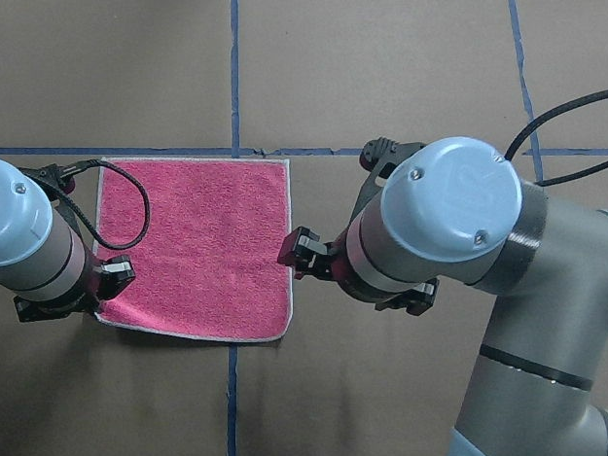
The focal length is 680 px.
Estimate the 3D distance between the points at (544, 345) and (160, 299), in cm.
48.6
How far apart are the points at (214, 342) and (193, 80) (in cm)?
36.5
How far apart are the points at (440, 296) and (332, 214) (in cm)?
16.6
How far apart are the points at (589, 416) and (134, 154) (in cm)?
62.6
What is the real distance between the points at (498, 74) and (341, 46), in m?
0.220
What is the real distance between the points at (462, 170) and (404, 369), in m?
0.432
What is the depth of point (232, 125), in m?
0.908
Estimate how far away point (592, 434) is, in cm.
43.7
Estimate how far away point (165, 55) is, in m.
0.946
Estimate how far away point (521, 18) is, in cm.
97.5
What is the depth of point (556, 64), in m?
0.943
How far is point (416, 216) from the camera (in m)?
0.415
